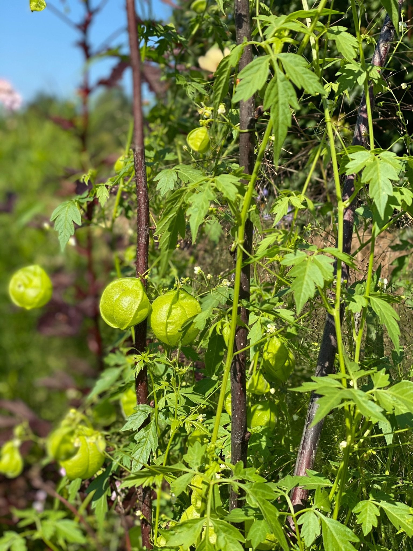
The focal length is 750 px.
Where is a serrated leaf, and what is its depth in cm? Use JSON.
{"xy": [279, 109], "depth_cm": 33.8}
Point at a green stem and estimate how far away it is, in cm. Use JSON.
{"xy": [237, 276], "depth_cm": 37.3}
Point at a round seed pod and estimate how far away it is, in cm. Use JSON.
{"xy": [174, 317], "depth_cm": 41.7}
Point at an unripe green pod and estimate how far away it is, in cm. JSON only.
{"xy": [86, 454], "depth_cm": 44.5}
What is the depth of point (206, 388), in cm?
44.6
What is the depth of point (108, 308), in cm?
42.5
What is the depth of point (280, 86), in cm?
33.8
